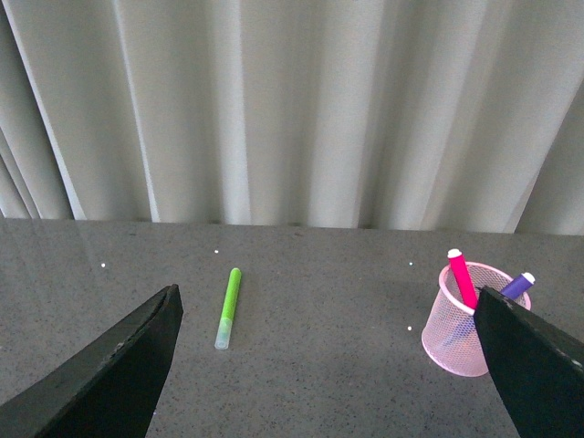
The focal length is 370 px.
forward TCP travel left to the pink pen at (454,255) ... 21.6 cm
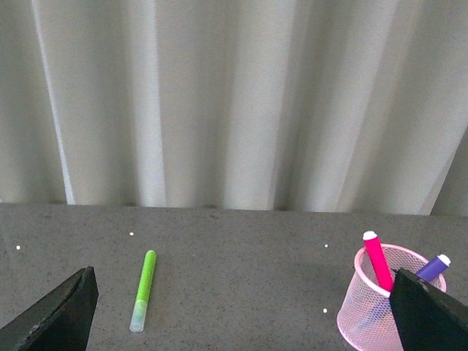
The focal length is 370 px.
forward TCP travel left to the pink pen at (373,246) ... 21.0 cm
